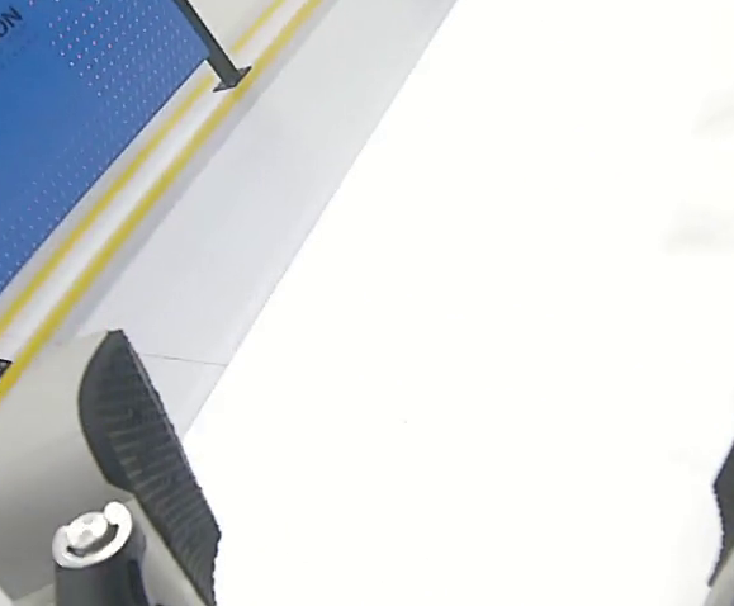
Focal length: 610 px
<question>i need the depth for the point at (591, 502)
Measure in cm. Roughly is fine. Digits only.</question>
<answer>26</answer>
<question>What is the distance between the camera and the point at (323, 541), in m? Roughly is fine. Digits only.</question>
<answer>0.32</answer>
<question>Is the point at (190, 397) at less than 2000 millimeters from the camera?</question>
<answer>Yep.</answer>
